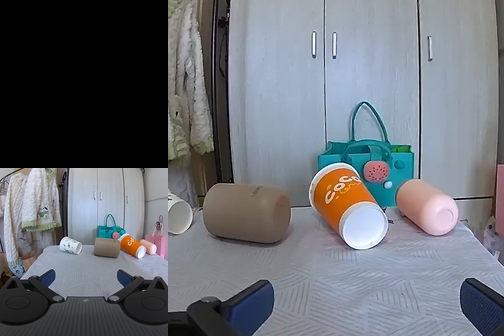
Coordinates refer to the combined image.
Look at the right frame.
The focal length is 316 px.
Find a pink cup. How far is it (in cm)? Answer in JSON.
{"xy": [427, 206], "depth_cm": 41.8}
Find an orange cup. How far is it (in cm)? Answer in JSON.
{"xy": [348, 205], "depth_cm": 38.4}
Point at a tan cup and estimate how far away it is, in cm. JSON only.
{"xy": [245, 212], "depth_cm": 37.0}
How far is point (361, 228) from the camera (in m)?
0.380
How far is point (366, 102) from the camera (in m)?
1.040
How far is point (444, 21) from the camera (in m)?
1.034
